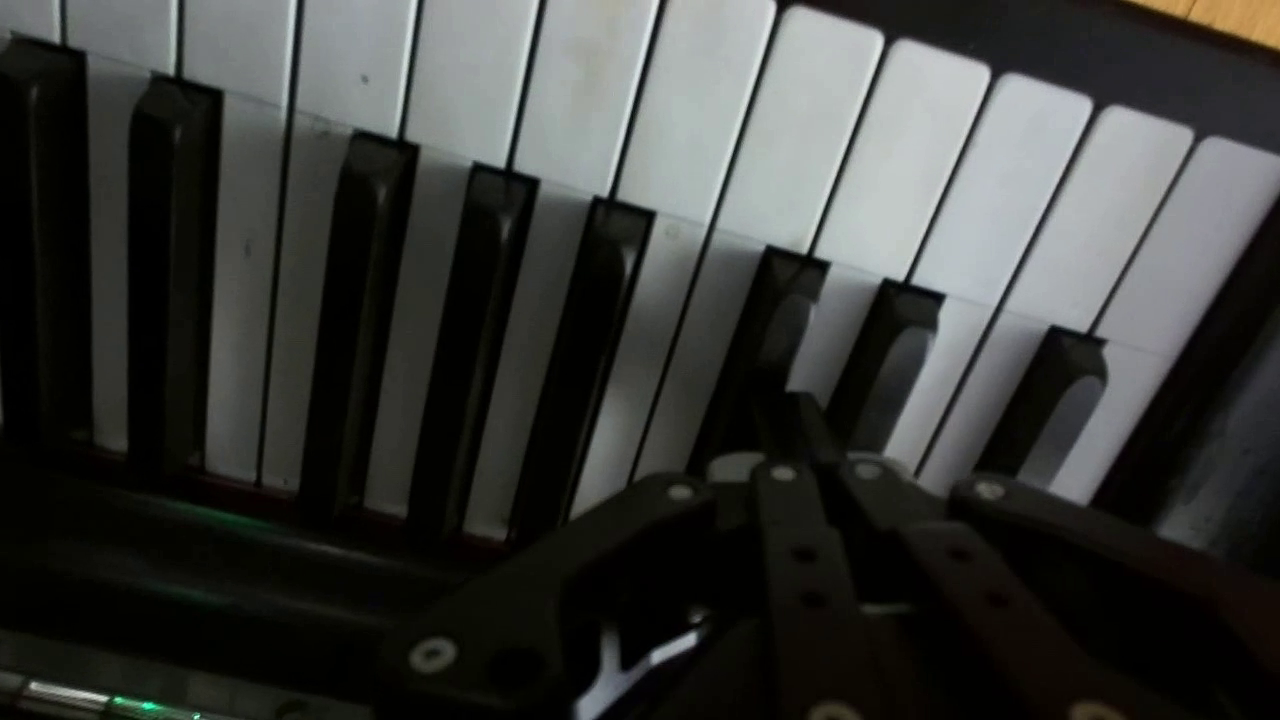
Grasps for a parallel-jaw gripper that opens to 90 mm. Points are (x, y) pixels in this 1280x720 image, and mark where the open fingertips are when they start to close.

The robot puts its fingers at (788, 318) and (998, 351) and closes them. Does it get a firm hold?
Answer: No

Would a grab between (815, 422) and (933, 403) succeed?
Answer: Yes

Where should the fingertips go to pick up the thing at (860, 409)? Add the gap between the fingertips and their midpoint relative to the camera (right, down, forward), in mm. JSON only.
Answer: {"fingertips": [[825, 357], [944, 370]], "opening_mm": 29, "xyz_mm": [58, 0, 177]}

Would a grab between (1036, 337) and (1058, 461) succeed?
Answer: No

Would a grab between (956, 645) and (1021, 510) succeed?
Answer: No

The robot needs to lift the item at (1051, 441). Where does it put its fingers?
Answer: [[981, 382], [1113, 419]]

